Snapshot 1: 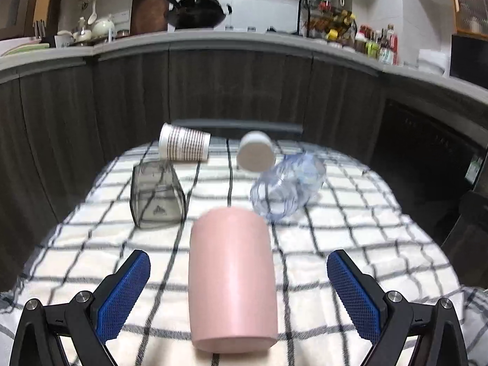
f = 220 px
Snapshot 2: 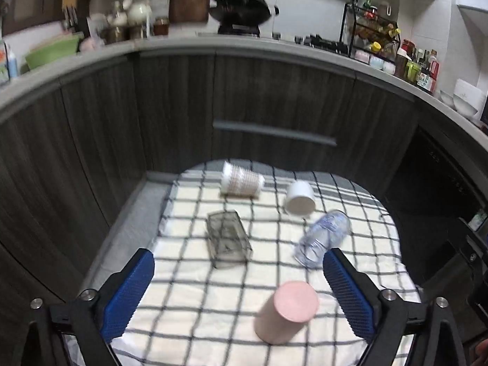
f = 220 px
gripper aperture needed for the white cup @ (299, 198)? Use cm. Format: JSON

{"result_cm": 6.4}

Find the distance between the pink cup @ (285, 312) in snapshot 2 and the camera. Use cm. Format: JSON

{"result_cm": 21.4}

